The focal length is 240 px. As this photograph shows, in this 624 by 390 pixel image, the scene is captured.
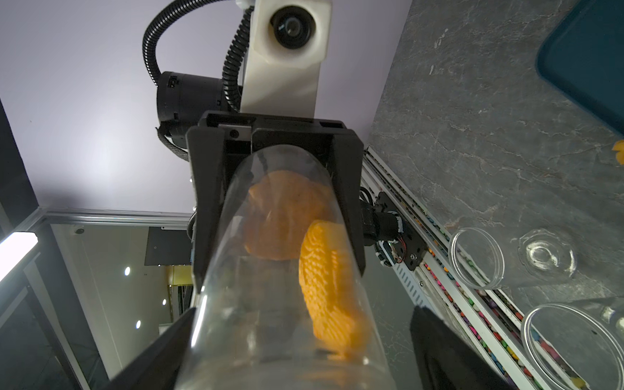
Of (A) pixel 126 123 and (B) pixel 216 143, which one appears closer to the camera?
(B) pixel 216 143

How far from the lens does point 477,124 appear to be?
0.407 metres

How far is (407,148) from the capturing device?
22.45 inches

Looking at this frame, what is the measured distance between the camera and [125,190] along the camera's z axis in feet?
2.254

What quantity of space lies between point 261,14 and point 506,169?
15.78 inches

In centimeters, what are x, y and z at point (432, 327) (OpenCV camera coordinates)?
(4.3, 4.3, 8.8)

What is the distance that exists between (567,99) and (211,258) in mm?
424

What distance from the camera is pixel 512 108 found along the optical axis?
1.168ft

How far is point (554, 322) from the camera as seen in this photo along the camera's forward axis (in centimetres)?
30.6

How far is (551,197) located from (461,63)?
0.854ft

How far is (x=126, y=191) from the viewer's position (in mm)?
689

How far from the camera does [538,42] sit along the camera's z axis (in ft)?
1.072

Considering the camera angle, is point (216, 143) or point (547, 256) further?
point (547, 256)

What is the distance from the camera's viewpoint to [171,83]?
0.634 ft

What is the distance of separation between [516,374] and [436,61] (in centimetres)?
50.7

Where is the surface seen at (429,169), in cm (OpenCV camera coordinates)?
(24.1, -4.9, 50.2)

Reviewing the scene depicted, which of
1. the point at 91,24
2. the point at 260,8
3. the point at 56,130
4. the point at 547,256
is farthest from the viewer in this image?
the point at 56,130

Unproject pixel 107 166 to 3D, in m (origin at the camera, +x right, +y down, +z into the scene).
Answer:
(-0.559, -0.073, 0.641)

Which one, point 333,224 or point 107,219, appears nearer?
point 333,224

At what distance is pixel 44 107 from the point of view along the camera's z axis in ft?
1.786

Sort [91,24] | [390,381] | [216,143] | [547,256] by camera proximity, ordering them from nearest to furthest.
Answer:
[390,381] → [216,143] → [547,256] → [91,24]

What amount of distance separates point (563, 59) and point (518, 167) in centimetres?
13.1

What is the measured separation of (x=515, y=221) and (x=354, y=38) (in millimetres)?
506
